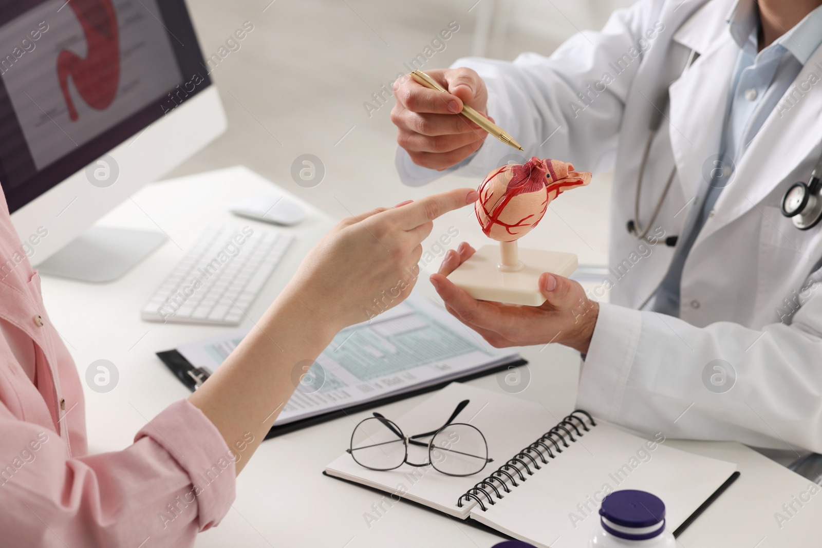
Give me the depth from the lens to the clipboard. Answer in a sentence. The distance from the camera to the clipboard is 1021 millimetres.
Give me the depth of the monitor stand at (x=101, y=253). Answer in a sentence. The distance from the camera to the monitor stand at (x=101, y=253) is 1265 millimetres.
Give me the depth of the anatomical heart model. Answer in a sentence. The distance from the camera to the anatomical heart model is 956 millimetres.
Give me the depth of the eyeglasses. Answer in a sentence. The distance from the camera to the eyeglasses is 932 millimetres.
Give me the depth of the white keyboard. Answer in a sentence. The distance from the camera to the white keyboard is 1203 millimetres.
